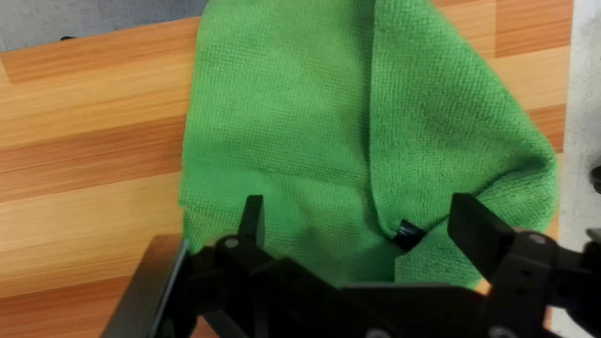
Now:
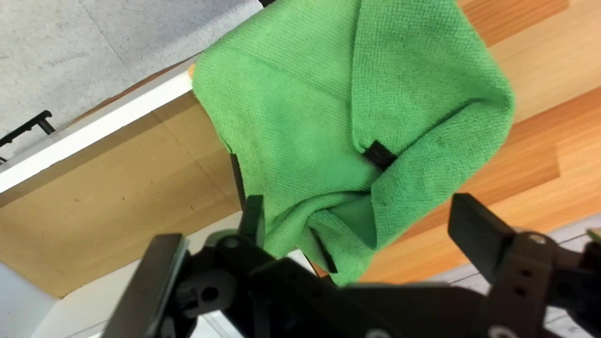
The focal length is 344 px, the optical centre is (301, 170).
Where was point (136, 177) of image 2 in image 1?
out of view
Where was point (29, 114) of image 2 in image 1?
out of view
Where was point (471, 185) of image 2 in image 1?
hidden
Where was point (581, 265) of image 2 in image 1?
on the gripper
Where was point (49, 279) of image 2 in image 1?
out of view
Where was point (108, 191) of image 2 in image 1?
out of view
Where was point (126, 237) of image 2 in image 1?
out of view
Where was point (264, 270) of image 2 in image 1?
on the gripper
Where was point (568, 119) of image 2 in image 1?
hidden
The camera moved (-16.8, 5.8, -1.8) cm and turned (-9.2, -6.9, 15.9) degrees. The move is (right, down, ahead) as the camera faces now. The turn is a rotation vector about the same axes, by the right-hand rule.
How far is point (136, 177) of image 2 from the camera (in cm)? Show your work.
Match in image 1: out of view, so can't triangulate
Depth by eye ~ 34.6 cm
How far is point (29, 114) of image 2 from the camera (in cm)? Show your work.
Match in image 1: out of view, so can't triangulate
Depth by eye ~ 74.4 cm
